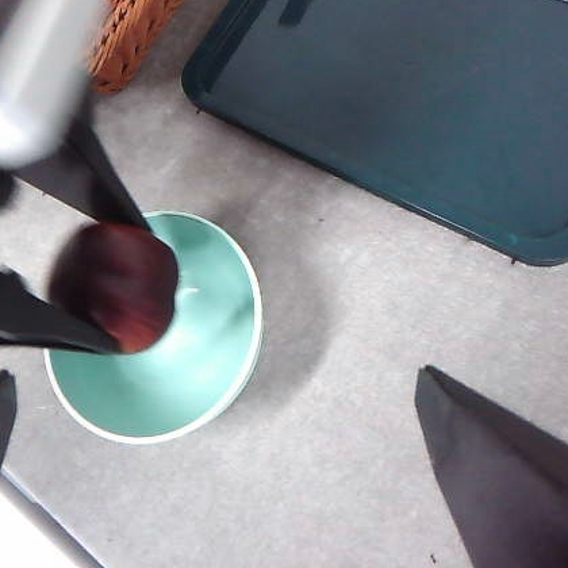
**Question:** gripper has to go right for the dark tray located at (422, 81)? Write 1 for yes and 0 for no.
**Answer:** 1

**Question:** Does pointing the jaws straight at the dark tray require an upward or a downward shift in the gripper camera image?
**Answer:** up

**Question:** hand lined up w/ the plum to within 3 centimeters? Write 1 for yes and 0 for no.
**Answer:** 0

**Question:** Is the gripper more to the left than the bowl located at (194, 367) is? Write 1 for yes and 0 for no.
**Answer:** 0

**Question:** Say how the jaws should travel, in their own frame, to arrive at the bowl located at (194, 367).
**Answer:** left 1.3 centimeters, then down 12.2 centimeters, then forward 19.6 centimeters

